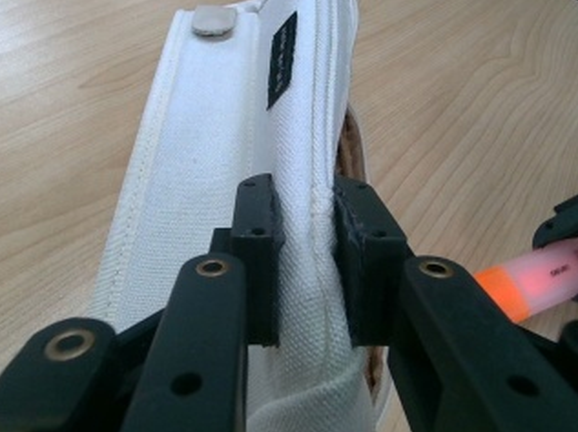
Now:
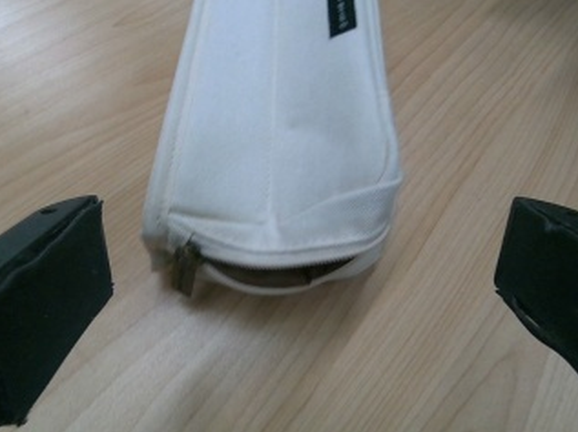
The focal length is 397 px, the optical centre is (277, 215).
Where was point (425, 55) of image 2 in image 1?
[422, 151]
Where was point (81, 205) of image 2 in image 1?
on the gripper
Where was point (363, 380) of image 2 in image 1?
out of view
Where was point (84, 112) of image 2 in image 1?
[36, 200]
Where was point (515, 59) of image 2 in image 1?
[508, 162]
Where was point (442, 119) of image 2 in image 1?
[439, 231]
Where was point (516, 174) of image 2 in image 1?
hidden
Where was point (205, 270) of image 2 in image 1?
out of view
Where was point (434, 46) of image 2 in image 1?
[431, 141]
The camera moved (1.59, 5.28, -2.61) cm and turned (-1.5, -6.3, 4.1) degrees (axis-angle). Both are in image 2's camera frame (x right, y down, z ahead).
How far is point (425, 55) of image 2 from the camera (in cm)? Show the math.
In image 1: (422, 151)
Lens distortion: small
With the camera's turn undone = (422, 151) rotated by (1.5, 6.3, -4.1) degrees = (469, 125)
Parallax in y = 125 − 55 = 70 px
Pixels from centre = 125 − 215 = -90 px
Depth = (focal length × move down − pixels from centre × move ahead) / parallax = (397 × 5.28 − (-90) × (-2.61)) / 70 = (2096.16 − 234.9) / 70 = 1861.26 / 70 = 26.6 cm
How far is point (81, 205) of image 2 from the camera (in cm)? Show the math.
In image 1: it moves with the camera, so can't triangulate
Estimated depth ≈ 8.0 cm
